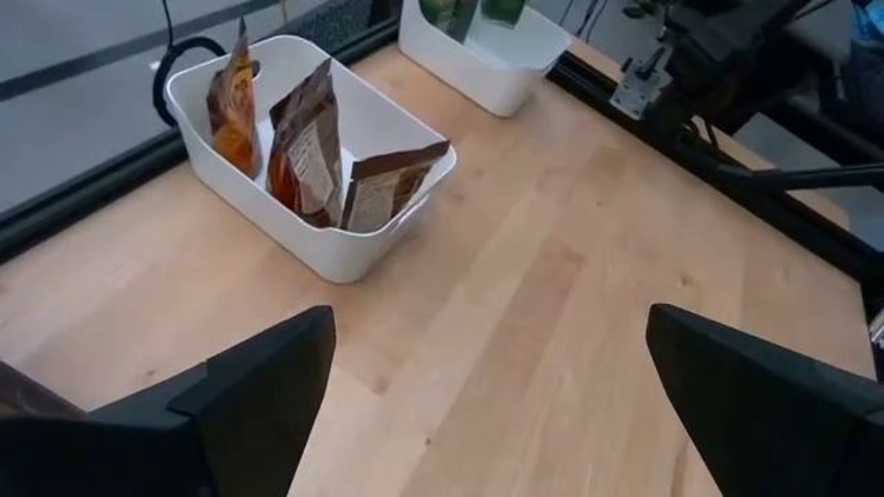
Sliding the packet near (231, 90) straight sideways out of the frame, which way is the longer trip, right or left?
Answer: right
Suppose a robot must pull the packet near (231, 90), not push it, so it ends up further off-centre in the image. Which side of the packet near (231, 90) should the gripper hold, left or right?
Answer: left
